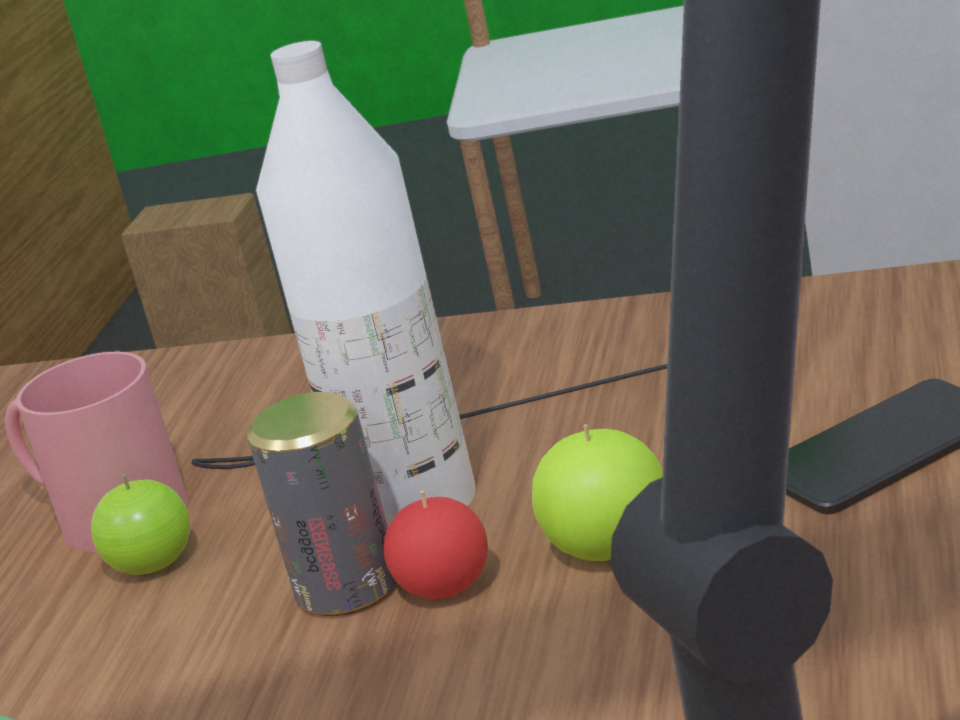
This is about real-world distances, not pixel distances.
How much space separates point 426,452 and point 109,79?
129.37 inches

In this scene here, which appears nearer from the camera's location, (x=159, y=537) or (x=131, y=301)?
(x=159, y=537)

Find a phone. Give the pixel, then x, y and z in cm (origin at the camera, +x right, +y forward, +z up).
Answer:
(875, 447), at (24.4, 111.4, -5.4)

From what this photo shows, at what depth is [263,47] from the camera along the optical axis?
13.677 feet

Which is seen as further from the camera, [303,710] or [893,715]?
[303,710]

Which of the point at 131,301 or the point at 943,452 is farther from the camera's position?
the point at 131,301

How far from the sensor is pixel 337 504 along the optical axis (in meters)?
1.047

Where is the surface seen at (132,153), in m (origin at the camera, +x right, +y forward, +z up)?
(-0.830, 4.307, 0.493)

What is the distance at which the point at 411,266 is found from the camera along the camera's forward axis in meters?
1.096

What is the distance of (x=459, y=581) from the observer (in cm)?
105.3

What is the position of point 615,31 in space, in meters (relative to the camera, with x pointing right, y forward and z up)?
(0.217, 2.894, 0.527)

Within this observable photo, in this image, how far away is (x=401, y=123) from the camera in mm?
4220

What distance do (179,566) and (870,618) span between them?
0.453 m

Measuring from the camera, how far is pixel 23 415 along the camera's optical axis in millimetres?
1187

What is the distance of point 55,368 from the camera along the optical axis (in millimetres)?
1237

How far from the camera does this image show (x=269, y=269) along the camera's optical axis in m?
2.811

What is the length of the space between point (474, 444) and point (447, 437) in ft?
0.334

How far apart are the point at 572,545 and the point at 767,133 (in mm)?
444

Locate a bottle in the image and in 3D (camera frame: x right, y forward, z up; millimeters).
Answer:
[359,283], at (-72, 1076, 46)
